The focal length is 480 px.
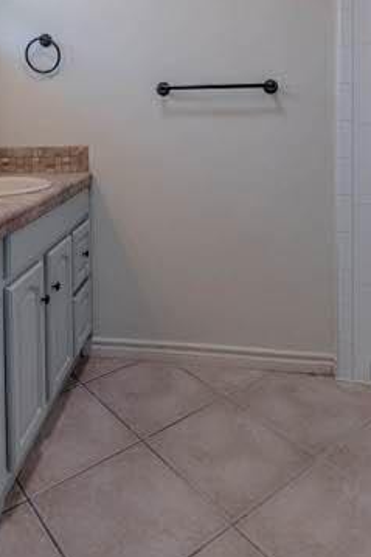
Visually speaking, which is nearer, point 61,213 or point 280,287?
point 61,213

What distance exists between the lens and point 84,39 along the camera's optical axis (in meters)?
1.83

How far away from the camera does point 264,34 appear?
180 cm

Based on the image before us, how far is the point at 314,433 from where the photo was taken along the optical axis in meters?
1.81

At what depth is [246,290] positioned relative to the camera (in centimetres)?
212

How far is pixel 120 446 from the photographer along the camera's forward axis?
5.56 feet

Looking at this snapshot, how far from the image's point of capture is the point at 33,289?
142 cm

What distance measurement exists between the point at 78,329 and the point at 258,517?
892 millimetres

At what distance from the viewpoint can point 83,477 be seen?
1.55m

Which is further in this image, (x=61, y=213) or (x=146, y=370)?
(x=146, y=370)

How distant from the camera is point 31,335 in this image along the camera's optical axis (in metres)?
1.44

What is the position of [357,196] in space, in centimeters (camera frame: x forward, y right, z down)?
(191, 67, -34)

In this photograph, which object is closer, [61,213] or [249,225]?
[61,213]

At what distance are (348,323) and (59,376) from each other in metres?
1.14

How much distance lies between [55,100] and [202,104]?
645mm

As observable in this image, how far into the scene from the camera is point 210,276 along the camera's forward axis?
2114 mm

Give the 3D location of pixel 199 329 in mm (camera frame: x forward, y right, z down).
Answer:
(2188, 49, 193)

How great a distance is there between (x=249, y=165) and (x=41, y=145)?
2.98 ft

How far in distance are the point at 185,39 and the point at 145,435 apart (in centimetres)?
150

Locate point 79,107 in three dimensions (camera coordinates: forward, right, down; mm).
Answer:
(1925, -459, -743)

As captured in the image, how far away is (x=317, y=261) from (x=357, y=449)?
675mm
